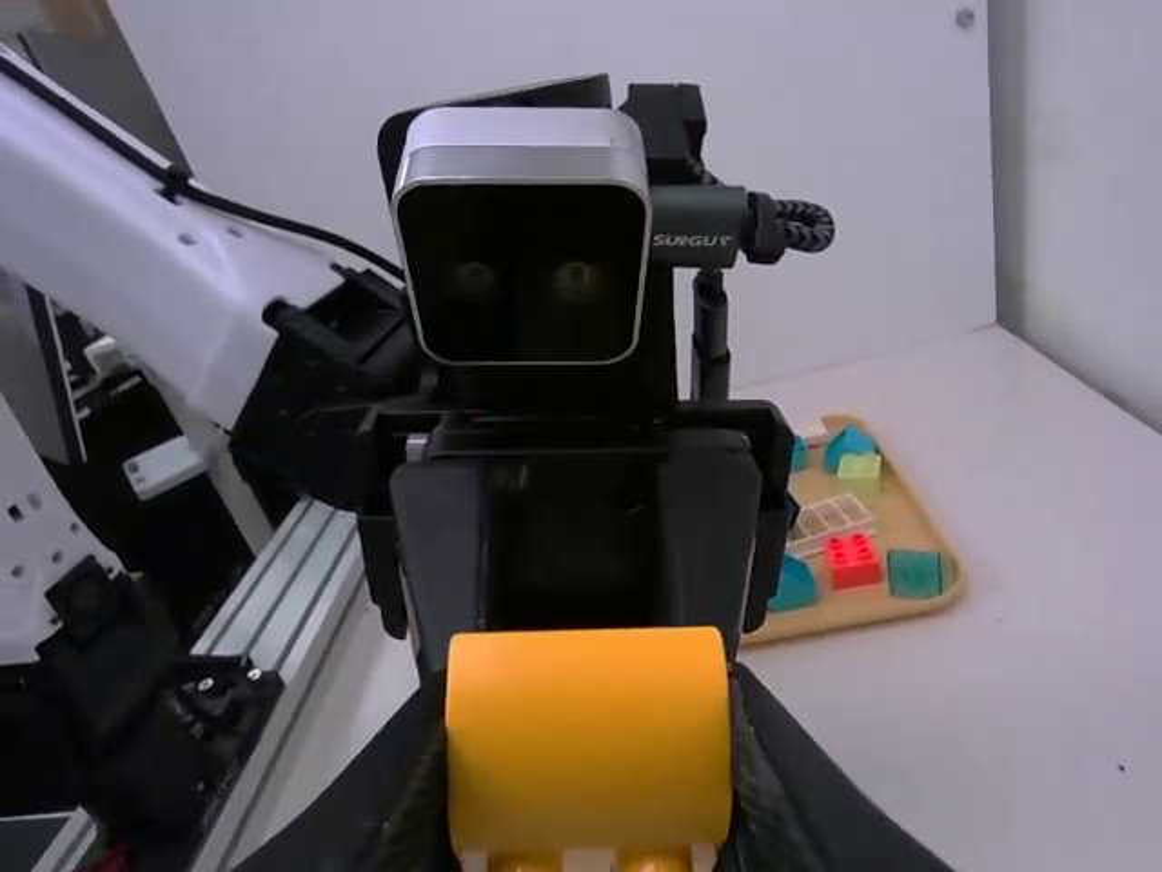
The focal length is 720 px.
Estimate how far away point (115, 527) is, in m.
1.067
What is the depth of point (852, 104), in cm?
67.9
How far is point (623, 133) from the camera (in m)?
0.119
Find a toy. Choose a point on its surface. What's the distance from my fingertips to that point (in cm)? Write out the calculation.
Where the fingertips would meet: pixel (588, 705), depth ≈ 9.5 cm
Toy: pixel (854, 562), depth ≈ 48.2 cm
Ahead = object depth − fingertip depth = 48.2 − 9.5 = 38.7 cm
Right of the fingertips ≈ 18.3 cm
Down from the fingertips ≈ 4.5 cm
Distance = √(ahead² + right² + down²) = √(38.7² + 18.3² + 4.5²) = 43.0 cm
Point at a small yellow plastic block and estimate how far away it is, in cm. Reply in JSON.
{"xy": [857, 471], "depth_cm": 57.5}
